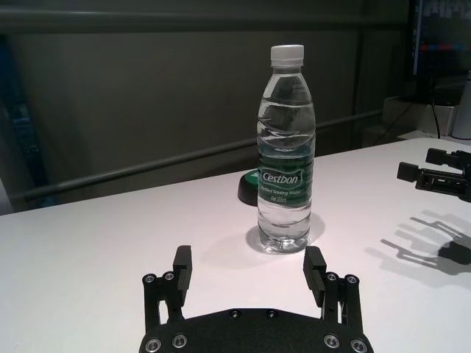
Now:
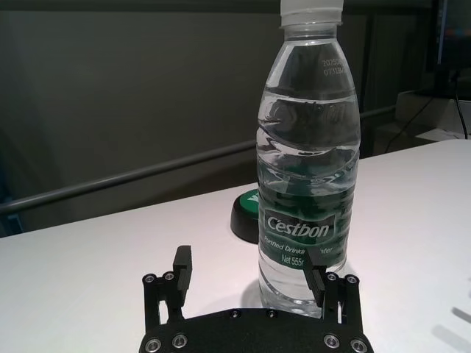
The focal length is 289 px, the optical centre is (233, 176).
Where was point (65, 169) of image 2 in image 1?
[95, 159]
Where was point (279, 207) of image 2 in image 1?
[269, 167]
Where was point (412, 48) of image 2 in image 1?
[398, 58]
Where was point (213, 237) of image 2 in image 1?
[225, 202]
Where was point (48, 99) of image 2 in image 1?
[84, 100]
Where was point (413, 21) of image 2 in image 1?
[399, 34]
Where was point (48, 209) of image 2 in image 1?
[79, 193]
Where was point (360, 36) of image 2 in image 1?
[351, 47]
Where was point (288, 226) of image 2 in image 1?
[275, 177]
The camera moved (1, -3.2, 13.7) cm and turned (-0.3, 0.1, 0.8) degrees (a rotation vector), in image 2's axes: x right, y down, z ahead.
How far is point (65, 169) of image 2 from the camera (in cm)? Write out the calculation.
Match in image 1: (95, 159)
Lens distortion: small
With the camera's turn undone = (95, 159) rotated by (0.3, -0.1, -0.8) degrees = (94, 159)
Shift in x = 94 - 65 = 29 px
Pixels from centre = 94 - 233 = -139 px
Depth = (focal length * move right - pixels from centre * move ahead) / shift = (289 * 1 - (-139) * 13.7) / 29 = (289 - (-1904.3)) / 29 = 2193.3 / 29 = 75.6 cm
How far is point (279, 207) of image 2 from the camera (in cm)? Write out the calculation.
Match in image 1: (269, 167)
Lens distortion: small
With the camera's turn undone = (269, 167) rotated by (0.3, -0.1, -0.8) degrees = (268, 165)
Shift in y = 165 - 207 = -42 px
Pixels from centre = 165 - 176 = -11 px
Depth = (focal length * move down - pixels from centre * move ahead) / shift = (289 * (-3.2) - (-11) * 13.7) / (-42) = (-924.8 - (-150.7)) / (-42) = -774.1 / (-42) = 18.4 cm
